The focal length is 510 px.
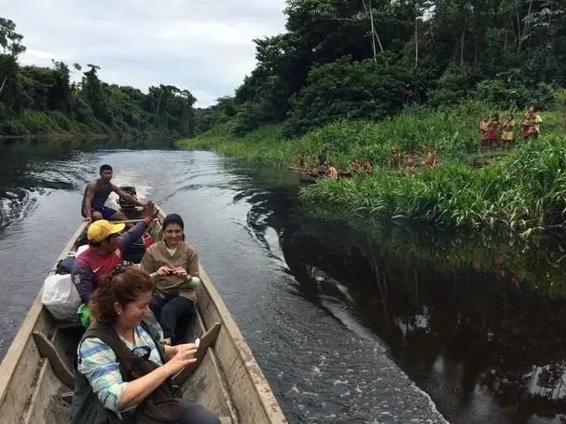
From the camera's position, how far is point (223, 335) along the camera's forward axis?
4.32 meters

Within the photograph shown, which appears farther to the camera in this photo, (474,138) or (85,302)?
(474,138)

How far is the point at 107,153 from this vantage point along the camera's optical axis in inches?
1453

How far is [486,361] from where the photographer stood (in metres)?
5.60

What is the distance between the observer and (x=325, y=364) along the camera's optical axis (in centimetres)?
552

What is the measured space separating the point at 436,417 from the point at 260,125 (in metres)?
37.6

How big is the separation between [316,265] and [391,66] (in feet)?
69.4

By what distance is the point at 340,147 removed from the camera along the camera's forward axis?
23.5m

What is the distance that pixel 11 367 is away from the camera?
3523mm

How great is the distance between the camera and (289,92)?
123ft

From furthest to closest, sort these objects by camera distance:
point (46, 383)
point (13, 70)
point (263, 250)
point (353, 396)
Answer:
1. point (13, 70)
2. point (263, 250)
3. point (353, 396)
4. point (46, 383)

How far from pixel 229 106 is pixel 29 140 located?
2085cm

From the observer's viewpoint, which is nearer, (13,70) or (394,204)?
(394,204)

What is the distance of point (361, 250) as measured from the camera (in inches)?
407

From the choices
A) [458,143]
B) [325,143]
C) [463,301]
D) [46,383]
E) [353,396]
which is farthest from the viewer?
[325,143]

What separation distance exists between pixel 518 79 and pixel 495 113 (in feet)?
21.0

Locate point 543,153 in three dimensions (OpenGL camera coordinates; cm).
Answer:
(548, 124, -1082)

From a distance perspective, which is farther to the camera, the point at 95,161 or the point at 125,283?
the point at 95,161

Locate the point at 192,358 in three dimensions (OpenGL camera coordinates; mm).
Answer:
(-432, -699, -2444)

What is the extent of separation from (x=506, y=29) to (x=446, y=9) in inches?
121

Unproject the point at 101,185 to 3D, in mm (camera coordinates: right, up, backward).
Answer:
(-3228, 463, -9101)

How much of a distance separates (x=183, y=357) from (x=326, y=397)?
287 cm

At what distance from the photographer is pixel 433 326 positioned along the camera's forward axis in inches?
256
